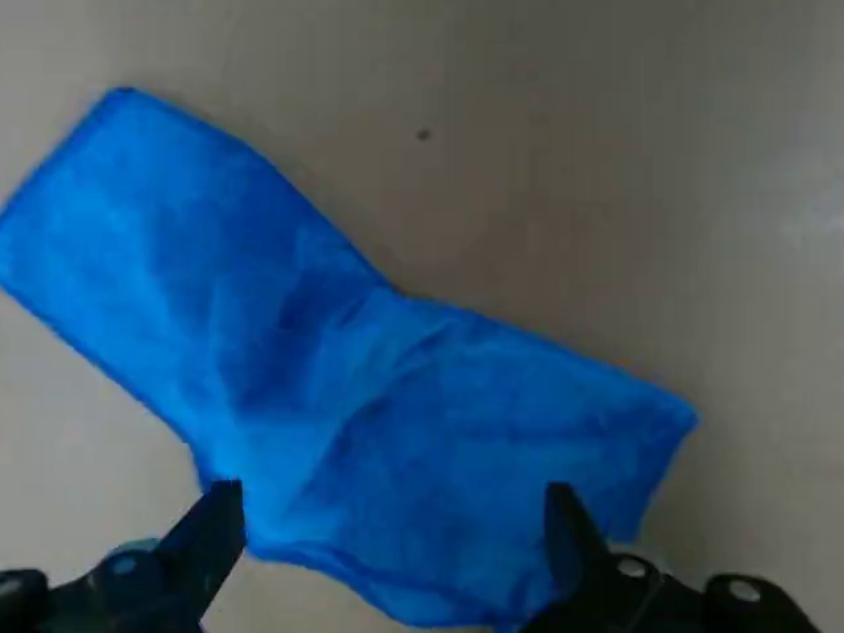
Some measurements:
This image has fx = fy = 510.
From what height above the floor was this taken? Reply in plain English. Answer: The lens's height over the floor is 18.6 centimeters.
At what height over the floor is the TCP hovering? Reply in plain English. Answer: The tool tip's height over the floor is 5.6 centimeters.
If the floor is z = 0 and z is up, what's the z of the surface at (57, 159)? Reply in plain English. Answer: Relative to the floor, the height of the surface at (57, 159) is 0.0 centimeters.
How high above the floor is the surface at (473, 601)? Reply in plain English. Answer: Relative to the floor, the height of the surface at (473, 601) is 1.7 centimeters.
